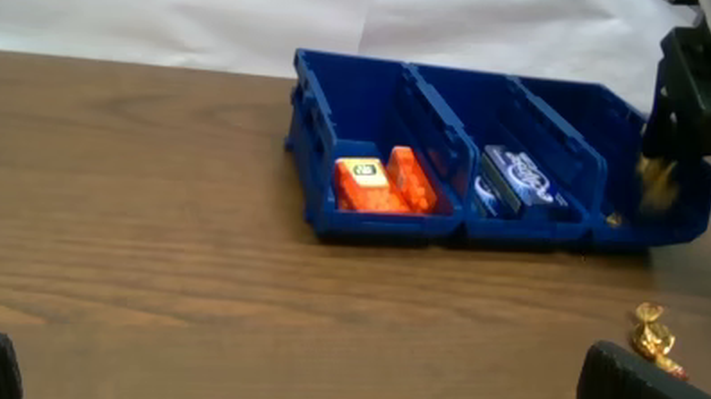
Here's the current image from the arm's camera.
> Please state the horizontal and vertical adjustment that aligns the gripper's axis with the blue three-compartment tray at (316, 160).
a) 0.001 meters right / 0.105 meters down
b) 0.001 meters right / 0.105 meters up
a
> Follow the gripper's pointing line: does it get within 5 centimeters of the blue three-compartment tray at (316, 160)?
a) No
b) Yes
a
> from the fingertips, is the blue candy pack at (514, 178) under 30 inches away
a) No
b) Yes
b
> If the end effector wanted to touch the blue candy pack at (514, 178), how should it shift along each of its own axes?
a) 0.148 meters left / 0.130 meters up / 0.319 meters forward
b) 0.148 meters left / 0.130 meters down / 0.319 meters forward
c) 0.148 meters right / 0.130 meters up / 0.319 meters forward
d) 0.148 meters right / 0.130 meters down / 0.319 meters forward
d
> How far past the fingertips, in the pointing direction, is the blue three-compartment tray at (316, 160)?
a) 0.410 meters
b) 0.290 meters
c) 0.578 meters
b
